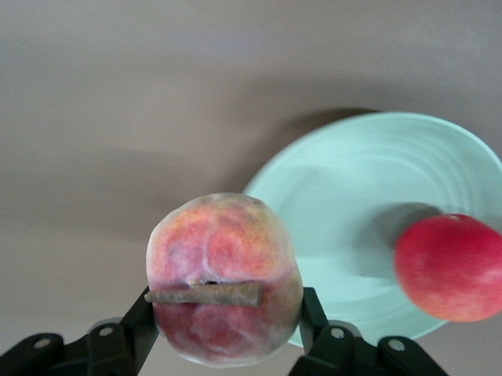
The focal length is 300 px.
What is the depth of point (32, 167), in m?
0.228
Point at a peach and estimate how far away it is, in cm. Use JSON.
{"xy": [223, 277], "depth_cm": 11.5}
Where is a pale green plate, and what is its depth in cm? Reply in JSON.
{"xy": [345, 189], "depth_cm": 24.0}
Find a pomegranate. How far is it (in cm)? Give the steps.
Pixel: (447, 267)
Edge pixels: (447, 215), (447, 319)
Size in pixels = 319 - 215 = 104 px
Actual size ≈ 7.5 cm
Distance from the camera = focal length * actual size / size in pixels = 300 * 7.5 / 104 = 21.6 cm
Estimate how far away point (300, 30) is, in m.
0.198
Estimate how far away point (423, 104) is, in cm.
22.0
